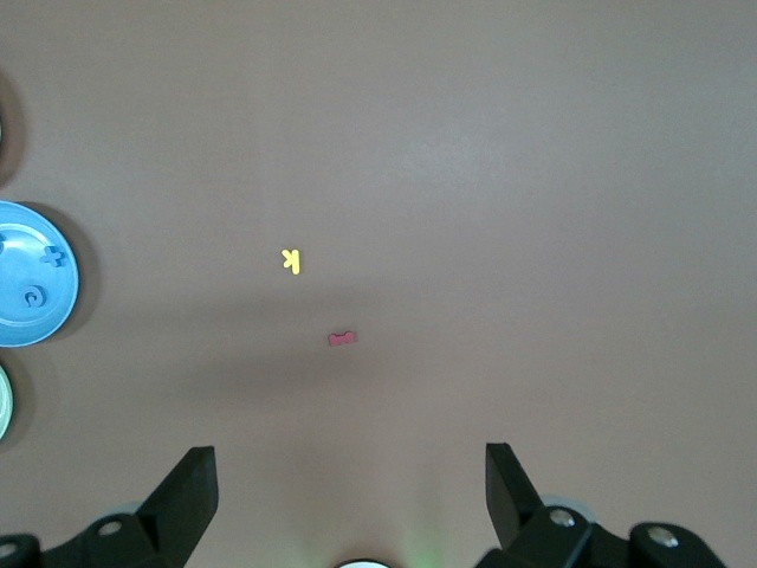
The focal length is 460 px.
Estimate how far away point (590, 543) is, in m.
0.098
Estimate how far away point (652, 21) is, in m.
0.591
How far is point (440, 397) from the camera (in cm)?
66.6
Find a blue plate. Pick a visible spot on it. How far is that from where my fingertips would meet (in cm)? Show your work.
Where the fingertips would meet: at (350, 452), depth ≈ 16.4 cm
Blue plate: at (30, 256), depth ≈ 62.4 cm
Forward = object depth - fingertip depth = 62.4 - 16.4 = 46.0 cm
Right of the fingertips ≈ -47.2 cm
Down from the fingertips ≈ -10.1 cm
Total distance = √(forward² + right² + down²) = √(46.0² + (-47.2)² + (-10.1)²) = 66.7 cm
